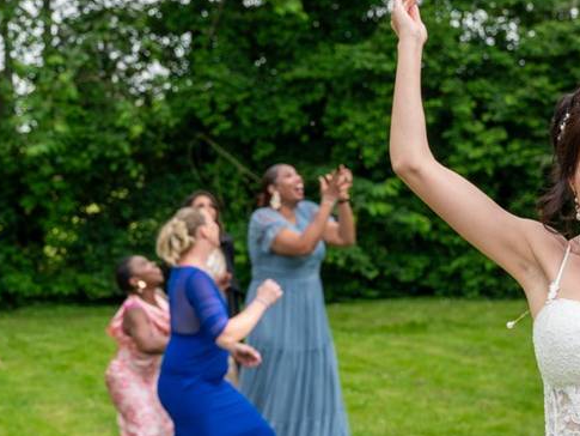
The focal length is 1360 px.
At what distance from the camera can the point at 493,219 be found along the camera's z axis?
3606 mm

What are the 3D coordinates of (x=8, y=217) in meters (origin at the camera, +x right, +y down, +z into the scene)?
(-4.70, -0.01, 22.99)

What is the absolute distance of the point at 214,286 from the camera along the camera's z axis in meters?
7.57

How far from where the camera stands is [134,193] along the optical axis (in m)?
23.9

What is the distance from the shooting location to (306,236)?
29.7 feet

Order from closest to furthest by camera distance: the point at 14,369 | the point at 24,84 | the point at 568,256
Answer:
the point at 568,256 → the point at 14,369 → the point at 24,84

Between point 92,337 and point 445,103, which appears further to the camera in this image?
point 445,103

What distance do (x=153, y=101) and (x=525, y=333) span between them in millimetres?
7415

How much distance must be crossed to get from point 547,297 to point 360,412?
956cm

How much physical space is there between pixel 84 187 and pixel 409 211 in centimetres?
564

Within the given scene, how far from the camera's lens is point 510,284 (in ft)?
78.6

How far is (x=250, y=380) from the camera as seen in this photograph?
947cm

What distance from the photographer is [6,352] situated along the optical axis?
17118 mm

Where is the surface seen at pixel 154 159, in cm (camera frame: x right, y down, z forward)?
(-238, -102, 2408)

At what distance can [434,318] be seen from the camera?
2022 cm

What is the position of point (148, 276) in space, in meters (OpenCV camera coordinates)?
(-0.94, 0.39, 9.11)

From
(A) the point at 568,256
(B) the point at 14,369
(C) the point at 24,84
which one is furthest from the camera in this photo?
(C) the point at 24,84

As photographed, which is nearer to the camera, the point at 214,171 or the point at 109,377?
the point at 109,377

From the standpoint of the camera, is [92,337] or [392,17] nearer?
[392,17]

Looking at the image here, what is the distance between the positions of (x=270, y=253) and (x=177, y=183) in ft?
47.9

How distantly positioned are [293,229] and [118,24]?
46.5ft

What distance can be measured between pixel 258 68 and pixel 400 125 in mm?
20921

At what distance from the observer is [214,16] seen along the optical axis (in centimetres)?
2364
